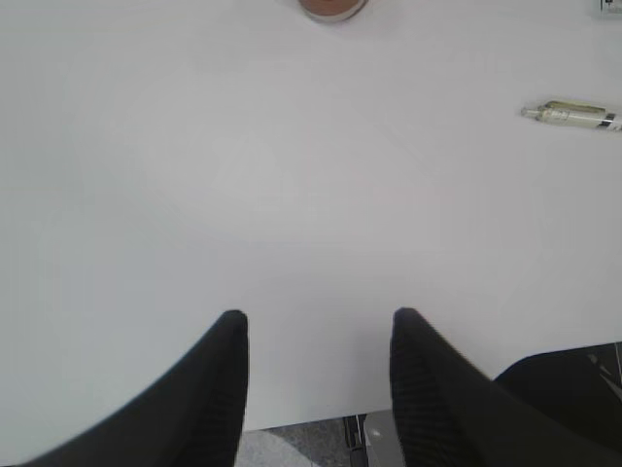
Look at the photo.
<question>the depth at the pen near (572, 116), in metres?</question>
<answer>about 0.341 metres</answer>
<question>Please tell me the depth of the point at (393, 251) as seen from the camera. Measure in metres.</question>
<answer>about 0.350 metres</answer>
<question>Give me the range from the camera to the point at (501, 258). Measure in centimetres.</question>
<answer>about 35.0 centimetres</answer>
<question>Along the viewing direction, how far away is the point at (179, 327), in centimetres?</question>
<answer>about 35.0 centimetres</answer>
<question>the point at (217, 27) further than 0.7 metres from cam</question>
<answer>no</answer>
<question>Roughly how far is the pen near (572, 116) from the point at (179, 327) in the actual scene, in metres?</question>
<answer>about 0.319 metres</answer>
